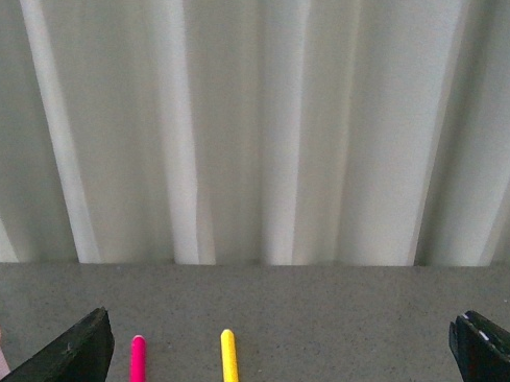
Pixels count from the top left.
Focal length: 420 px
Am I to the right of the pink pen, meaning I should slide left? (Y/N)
Y
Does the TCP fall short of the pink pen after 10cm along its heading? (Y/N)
Y
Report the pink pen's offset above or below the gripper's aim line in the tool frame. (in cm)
down by 28.6cm
